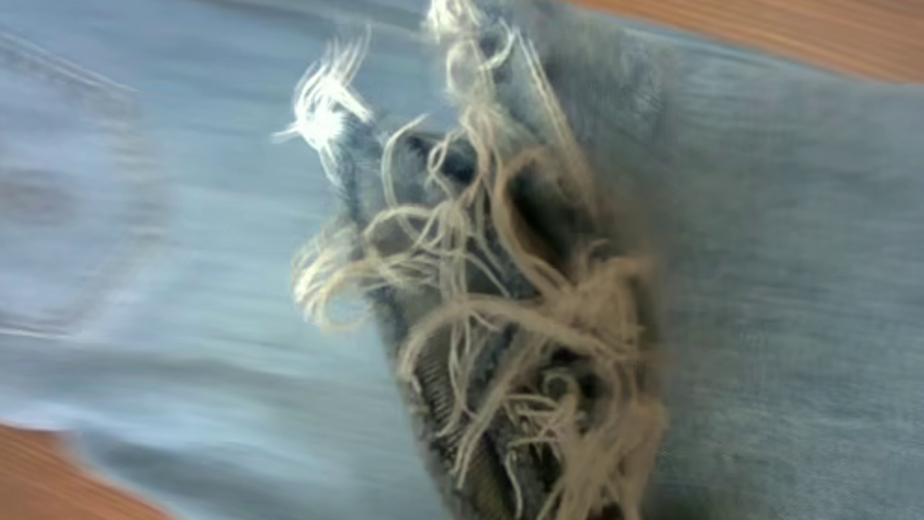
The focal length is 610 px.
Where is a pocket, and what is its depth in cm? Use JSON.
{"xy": [60, 177], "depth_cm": 26.9}
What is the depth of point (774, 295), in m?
0.18
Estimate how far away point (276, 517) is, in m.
0.26
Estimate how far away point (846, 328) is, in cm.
17.4
